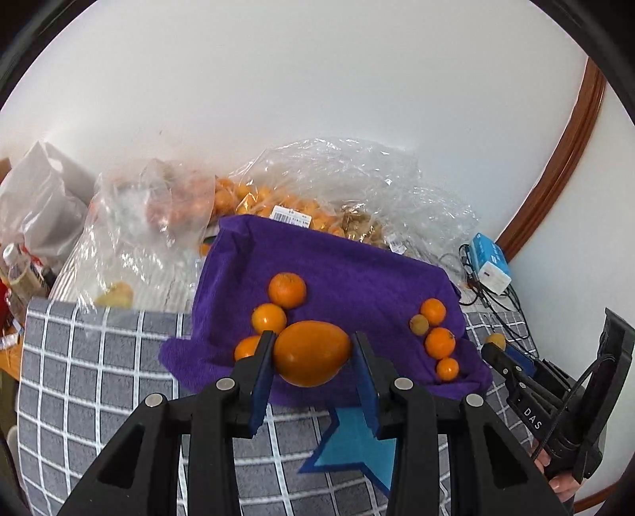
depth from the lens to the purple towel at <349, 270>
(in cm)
34 centimeters
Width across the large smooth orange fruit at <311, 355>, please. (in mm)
35 millimeters
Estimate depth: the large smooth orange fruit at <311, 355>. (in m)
0.10 meters
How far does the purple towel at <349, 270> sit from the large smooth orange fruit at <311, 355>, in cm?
25 centimeters
